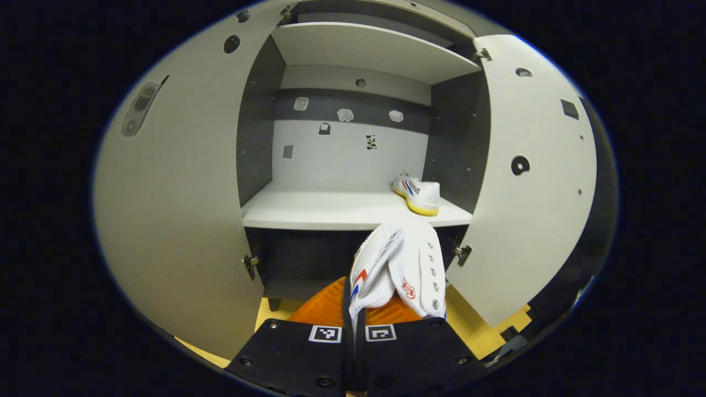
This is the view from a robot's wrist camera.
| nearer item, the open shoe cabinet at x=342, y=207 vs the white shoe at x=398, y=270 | The white shoe |
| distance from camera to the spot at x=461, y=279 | 322 mm |
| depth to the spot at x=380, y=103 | 457 mm |
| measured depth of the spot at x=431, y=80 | 408 mm |
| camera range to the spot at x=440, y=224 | 313 mm |
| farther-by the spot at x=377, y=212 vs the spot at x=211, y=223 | 178 mm |
